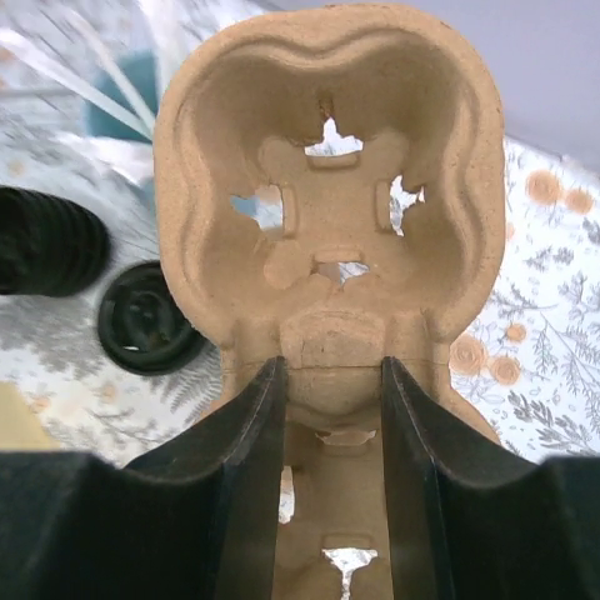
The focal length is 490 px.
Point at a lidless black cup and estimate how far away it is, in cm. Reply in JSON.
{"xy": [35, 244], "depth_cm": 38.5}
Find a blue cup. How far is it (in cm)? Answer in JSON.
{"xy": [138, 65], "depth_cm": 35.0}
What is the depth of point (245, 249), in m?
0.177
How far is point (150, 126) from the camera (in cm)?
36.4
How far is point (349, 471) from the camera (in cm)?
19.0
